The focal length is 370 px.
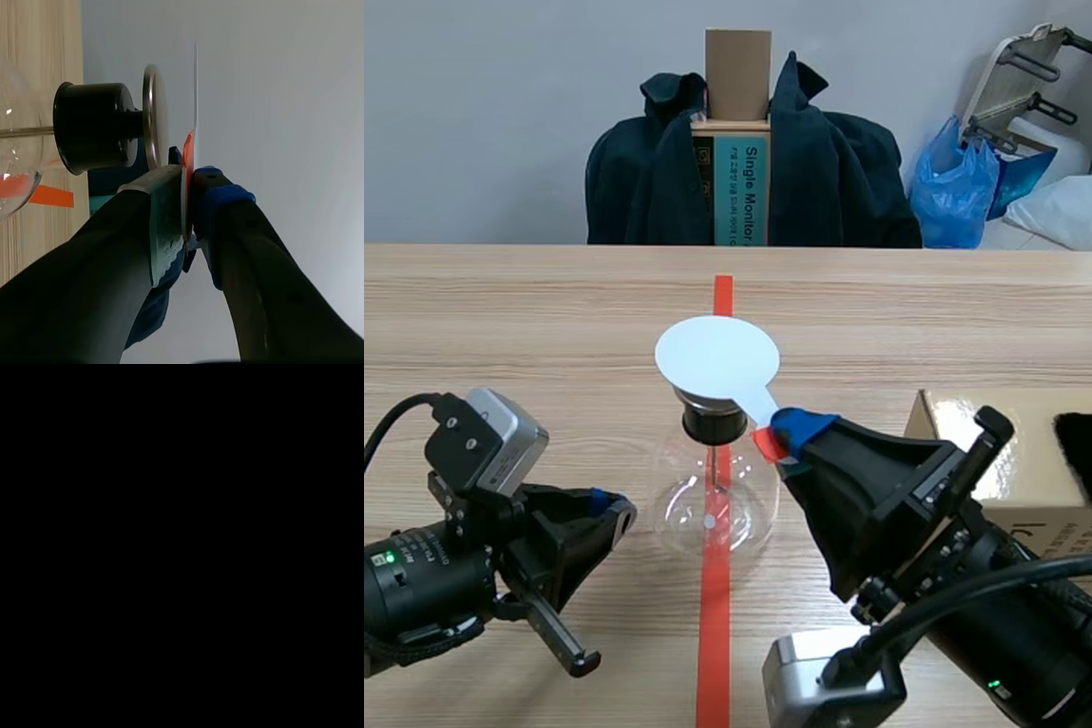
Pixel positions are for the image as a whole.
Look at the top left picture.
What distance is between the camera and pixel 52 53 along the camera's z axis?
455 millimetres

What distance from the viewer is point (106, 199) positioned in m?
0.617

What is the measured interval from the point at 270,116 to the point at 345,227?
55.1 centimetres

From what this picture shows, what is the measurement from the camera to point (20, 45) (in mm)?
379

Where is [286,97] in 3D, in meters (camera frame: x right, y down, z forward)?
(0.282, -0.228, 0.975)

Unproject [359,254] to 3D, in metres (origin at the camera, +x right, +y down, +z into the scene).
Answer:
(0.681, 0.279, 1.366)

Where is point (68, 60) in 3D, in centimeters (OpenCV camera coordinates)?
(-14.9, -16.1, 50.4)

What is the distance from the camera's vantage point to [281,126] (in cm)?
103.2

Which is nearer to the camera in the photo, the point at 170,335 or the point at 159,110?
the point at 159,110

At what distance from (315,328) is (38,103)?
408 millimetres

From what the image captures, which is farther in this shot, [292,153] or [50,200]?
[292,153]

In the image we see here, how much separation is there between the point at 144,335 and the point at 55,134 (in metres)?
0.636

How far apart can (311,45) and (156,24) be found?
38.2cm

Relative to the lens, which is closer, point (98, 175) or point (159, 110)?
point (159, 110)

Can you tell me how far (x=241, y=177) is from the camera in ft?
3.761

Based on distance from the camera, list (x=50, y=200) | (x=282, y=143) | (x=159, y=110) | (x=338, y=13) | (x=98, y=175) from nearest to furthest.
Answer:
1. (x=159, y=110)
2. (x=50, y=200)
3. (x=98, y=175)
4. (x=338, y=13)
5. (x=282, y=143)

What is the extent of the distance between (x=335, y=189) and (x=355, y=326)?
0.904 meters

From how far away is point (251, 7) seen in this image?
84.1 centimetres

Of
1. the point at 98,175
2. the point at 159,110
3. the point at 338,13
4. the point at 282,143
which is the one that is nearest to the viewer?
the point at 159,110

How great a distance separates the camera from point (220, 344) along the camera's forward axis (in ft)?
5.868

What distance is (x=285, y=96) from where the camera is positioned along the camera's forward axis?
0.973 m

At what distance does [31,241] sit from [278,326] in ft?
1.166

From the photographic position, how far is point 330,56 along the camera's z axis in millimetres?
901
